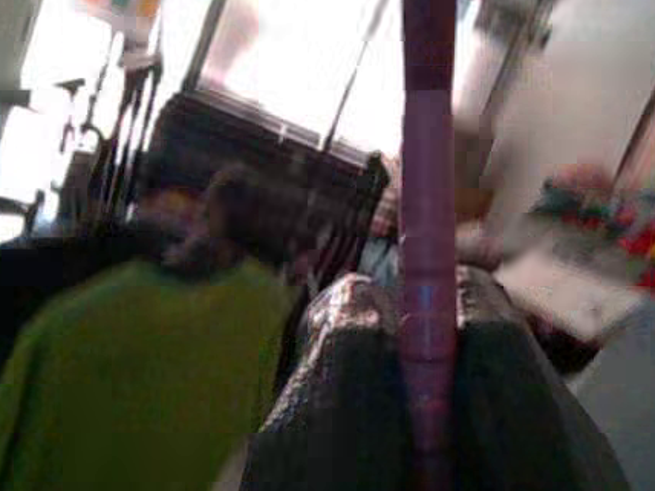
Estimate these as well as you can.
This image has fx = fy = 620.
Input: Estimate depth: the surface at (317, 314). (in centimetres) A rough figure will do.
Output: Around 8 cm.
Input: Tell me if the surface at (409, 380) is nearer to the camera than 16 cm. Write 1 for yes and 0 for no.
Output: 1
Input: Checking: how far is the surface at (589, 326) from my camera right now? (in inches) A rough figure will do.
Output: I'd say 33 in.
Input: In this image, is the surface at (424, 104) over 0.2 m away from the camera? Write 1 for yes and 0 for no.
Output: 0
